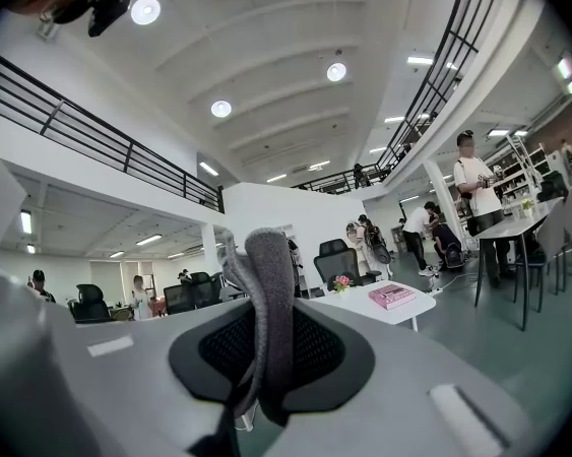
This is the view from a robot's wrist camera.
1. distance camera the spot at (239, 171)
6.9 meters.
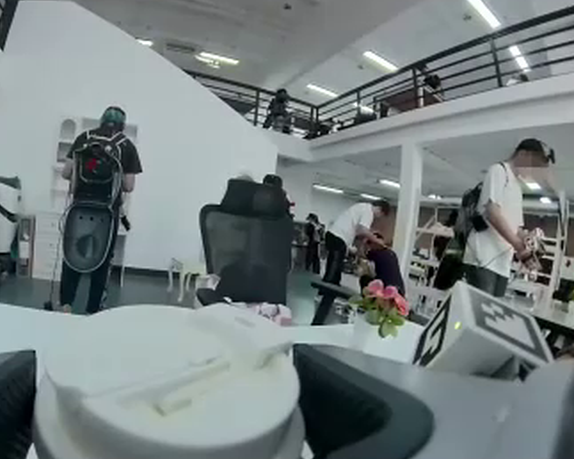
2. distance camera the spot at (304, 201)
7.6 meters.
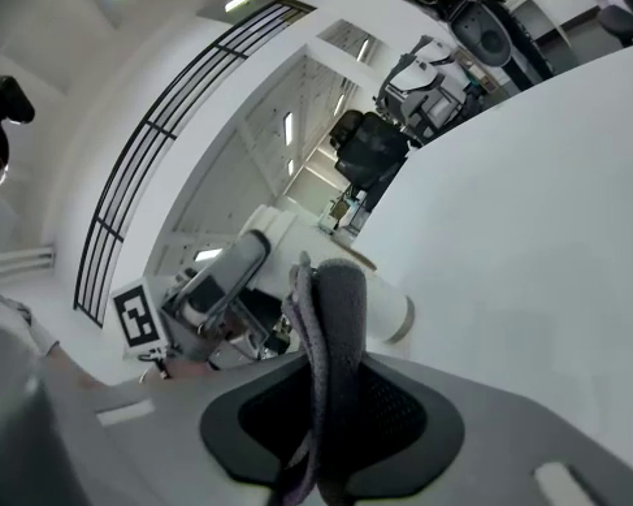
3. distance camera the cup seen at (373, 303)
0.2 meters.
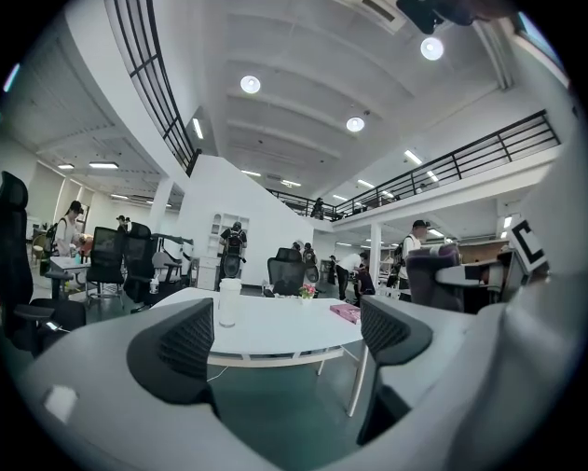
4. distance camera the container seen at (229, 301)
0.5 meters.
